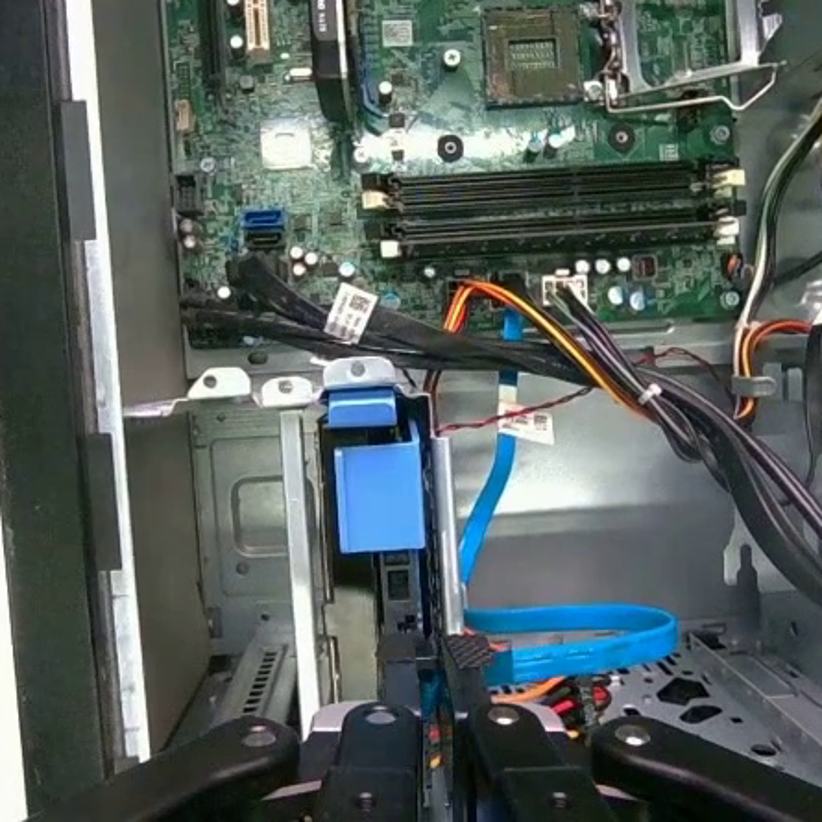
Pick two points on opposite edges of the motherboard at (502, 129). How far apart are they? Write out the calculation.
Physical size ~ 24.3 cm
Endpoints: (172, 129), (734, 129)
Size in the image = 734 - 172 = 562 px
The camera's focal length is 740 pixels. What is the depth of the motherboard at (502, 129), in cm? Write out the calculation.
Distance = focal length * physical size / size in the image = 740 * 24.3 / 562 = 32.0 cm
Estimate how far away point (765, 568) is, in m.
0.281
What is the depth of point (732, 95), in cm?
31.6
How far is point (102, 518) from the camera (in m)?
0.168
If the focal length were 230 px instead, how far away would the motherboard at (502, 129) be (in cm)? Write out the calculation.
Distance = focal length * physical size / size in the image = 230 * 24.3 / 562 = 9.9 cm
